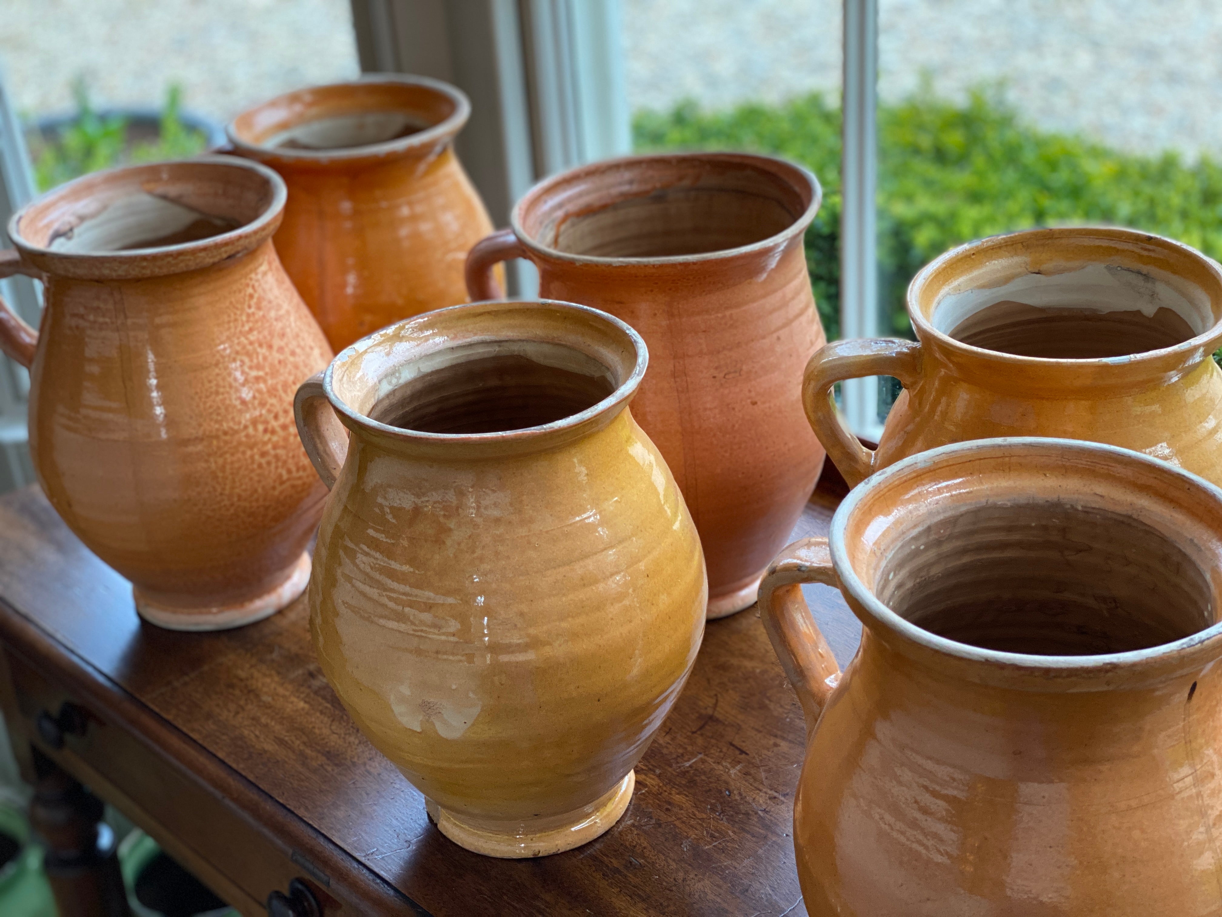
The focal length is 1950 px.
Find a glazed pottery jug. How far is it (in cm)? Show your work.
Location: (502, 566)
Edge pixels: (463, 307), (542, 850)
Apparent span = √((542 - 463)² + (850 - 307)²) = 549 px
Actual span ≈ 26.2 cm
Depth = focal length · actual span / apparent span = 1950 · 26.2 / 549 = 93.1 cm
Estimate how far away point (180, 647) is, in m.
1.230
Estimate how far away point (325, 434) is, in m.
1.049
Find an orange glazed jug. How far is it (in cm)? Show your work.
Location: (698, 325)
Edge pixels: (628, 160), (782, 542)
Apparent span = √((782 - 628)² + (542 - 160)²) = 412 px
Actual span ≈ 23.7 cm
Depth = focal length · actual span / apparent span = 1950 · 23.7 / 412 = 112.2 cm
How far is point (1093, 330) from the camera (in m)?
1.053
